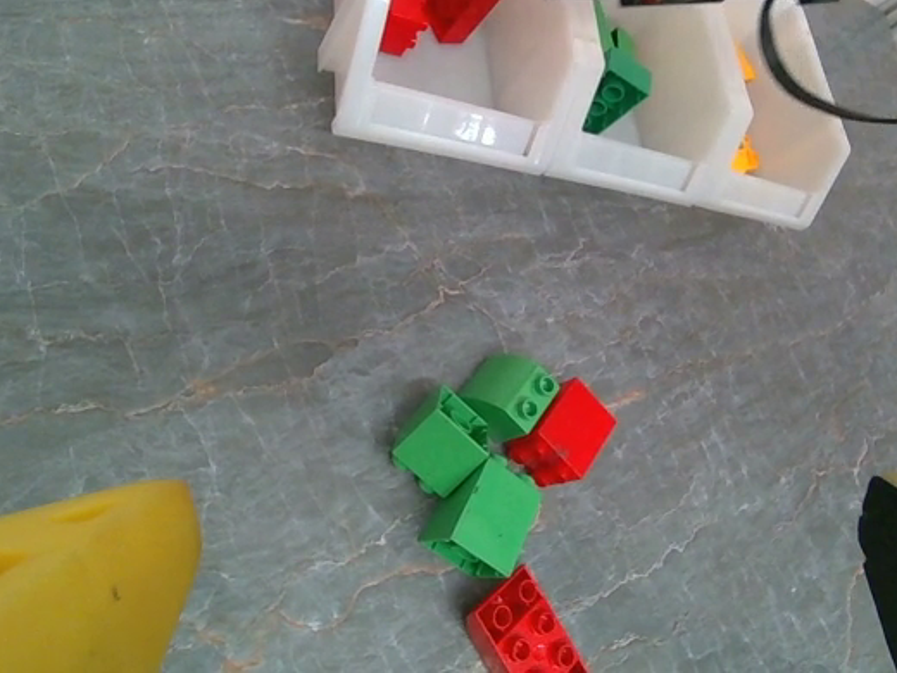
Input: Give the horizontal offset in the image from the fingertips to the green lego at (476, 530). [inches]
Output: left: 0.8 inches
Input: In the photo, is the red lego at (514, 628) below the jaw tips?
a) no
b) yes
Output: b
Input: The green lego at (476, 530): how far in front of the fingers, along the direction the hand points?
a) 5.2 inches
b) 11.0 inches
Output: a
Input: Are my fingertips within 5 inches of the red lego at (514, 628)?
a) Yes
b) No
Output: b
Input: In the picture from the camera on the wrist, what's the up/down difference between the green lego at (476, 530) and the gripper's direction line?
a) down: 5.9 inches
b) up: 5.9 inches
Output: a
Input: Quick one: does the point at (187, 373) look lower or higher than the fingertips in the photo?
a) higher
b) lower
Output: a
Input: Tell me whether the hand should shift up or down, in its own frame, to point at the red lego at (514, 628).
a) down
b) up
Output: a
